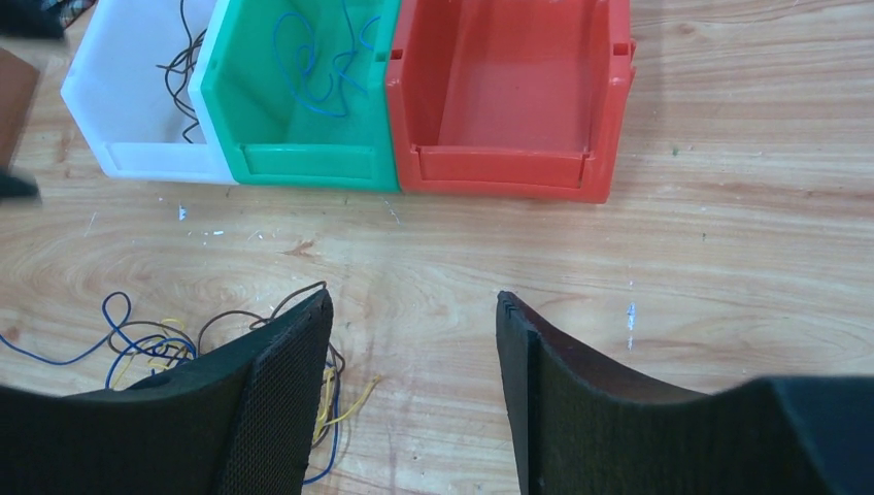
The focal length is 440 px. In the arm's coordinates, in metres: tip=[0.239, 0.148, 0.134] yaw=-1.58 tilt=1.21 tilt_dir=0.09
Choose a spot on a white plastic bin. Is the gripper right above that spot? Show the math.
White plastic bin: pixel (129, 118)
Going straight down, the gripper lands at: (476, 344)
Error right in the image: about -0.259 m
Error up in the image: about 0.175 m
Image right, in the arm's axes = (cos(yaw), sin(yaw)) = (cos(-1.58), sin(-1.58)) = (-0.009, -1.000)
Image up, in the arm's axes = (-sin(yaw), cos(yaw)) = (1.000, -0.009)
Move = error right * image right + error up * image up = -0.259 * (-0.009, -1.000) + 0.175 * (1.000, -0.009) = (0.177, 0.257) m
Goal = tip + move = (0.239, 0.148) + (0.177, 0.257) = (0.416, 0.405) m
Length of the move = sqrt(0.177^2 + 0.257^2) = 0.312 m
Lined up (within 0.02 m)? 0.312 >= 0.02, so no
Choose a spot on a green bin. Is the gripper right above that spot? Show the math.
Green bin: pixel (287, 126)
Going straight down, the gripper lands at: (476, 344)
Error right in the image: about -0.138 m
Error up in the image: about 0.166 m
Image right, in the arm's axes = (cos(yaw), sin(yaw)) = (cos(-1.58), sin(-1.58)) = (-0.009, -1.000)
Image up, in the arm's axes = (-sin(yaw), cos(yaw)) = (1.000, -0.009)
Move = error right * image right + error up * image up = -0.138 * (-0.009, -1.000) + 0.166 * (1.000, -0.009) = (0.167, 0.137) m
Goal = tip + move = (0.239, 0.148) + (0.167, 0.137) = (0.406, 0.285) m
Length of the move = sqrt(0.167^2 + 0.137^2) = 0.216 m
Lined up (within 0.02 m)? 0.216 >= 0.02, so no
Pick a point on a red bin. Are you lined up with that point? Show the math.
Red bin: pixel (511, 72)
Going straight down, the gripper lands at: (476, 344)
Error right in the image: about 0.032 m
Error up in the image: about 0.182 m
Image right, in the arm's axes = (cos(yaw), sin(yaw)) = (cos(-1.58), sin(-1.58)) = (-0.009, -1.000)
Image up, in the arm's axes = (-sin(yaw), cos(yaw)) = (1.000, -0.009)
Move = error right * image right + error up * image up = 0.032 * (-0.009, -1.000) + 0.182 * (1.000, -0.009) = (0.182, -0.034) m
Goal = tip + move = (0.239, 0.148) + (0.182, -0.034) = (0.421, 0.114) m
Length of the move = sqrt(0.182^2 + (-0.034)^2) = 0.185 m
Lined up (within 0.02 m)? 0.185 >= 0.02, so no
